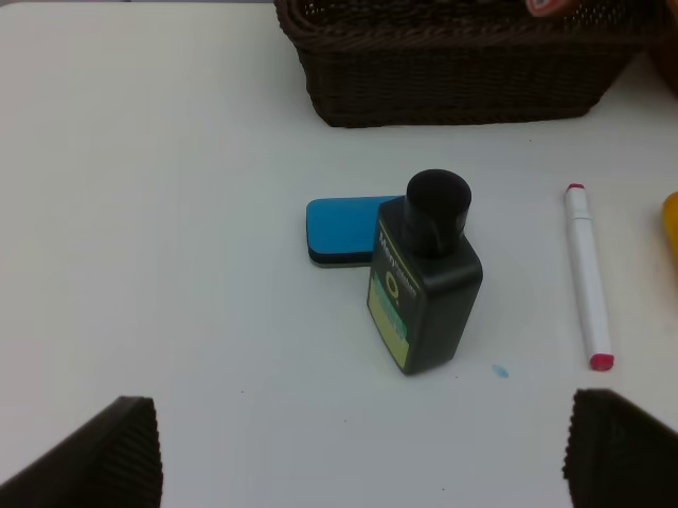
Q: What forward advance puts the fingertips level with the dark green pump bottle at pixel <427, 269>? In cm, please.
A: The dark green pump bottle at pixel <427, 269> is 19 cm ahead.
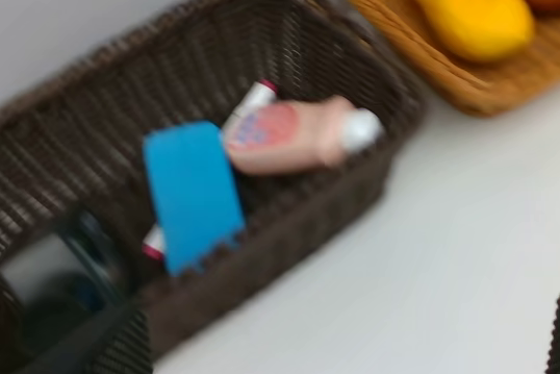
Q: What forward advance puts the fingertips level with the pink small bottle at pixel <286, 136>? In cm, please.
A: The pink small bottle at pixel <286, 136> is 27 cm ahead.
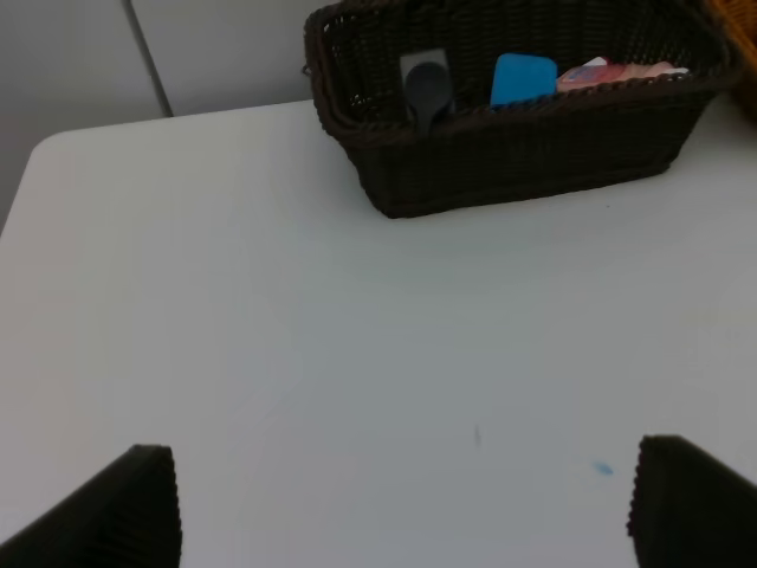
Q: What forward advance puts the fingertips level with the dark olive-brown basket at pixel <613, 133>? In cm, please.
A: The dark olive-brown basket at pixel <613, 133> is 41 cm ahead.
